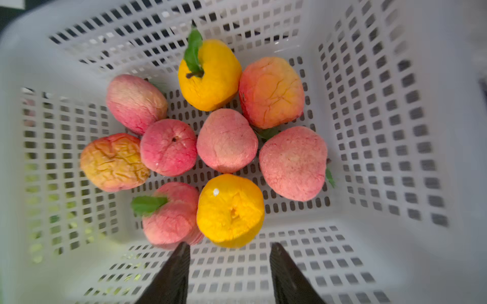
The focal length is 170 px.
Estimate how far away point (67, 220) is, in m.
0.188
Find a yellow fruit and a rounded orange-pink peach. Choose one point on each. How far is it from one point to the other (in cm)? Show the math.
Yellow fruit: pixel (230, 204), depth ≈ 15.0 cm
Rounded orange-pink peach: pixel (227, 143), depth ≈ 15.7 cm
Gap in the image plane ≈ 5.1 cm
Depth gap = 15.7 - 15.0 = 0.7 cm
Total distance = √(gap in the image plane² + depth gap²) = √(5.1² + 0.7²) = 5.1 cm
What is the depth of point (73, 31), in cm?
15.8
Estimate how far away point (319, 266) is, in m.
0.146
